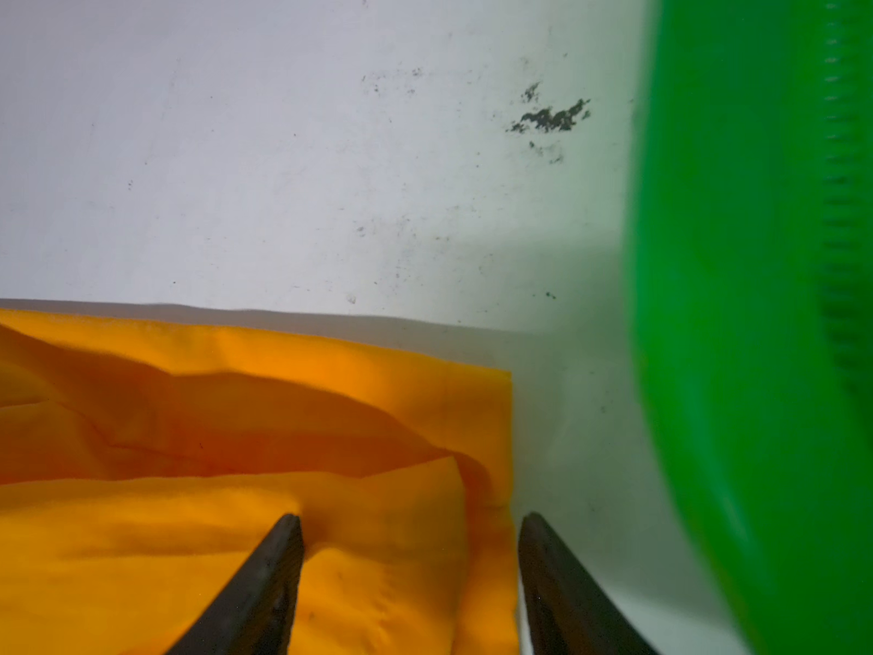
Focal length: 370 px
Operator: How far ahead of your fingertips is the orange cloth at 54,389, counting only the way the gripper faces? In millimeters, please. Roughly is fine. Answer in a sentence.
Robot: Looking down the gripper's axis, the fingertips are behind the orange cloth at 54,389 by 70 mm.
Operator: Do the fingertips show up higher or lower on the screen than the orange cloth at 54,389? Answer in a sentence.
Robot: The fingertips are lower in the picture.
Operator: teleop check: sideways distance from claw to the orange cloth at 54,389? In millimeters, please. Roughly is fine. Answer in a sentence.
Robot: Lining my fingers up with the orange cloth at 54,389 takes a sideways move of 153 mm left.
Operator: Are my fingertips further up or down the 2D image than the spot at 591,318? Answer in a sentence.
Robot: The fingertips are further down in the 2D image.
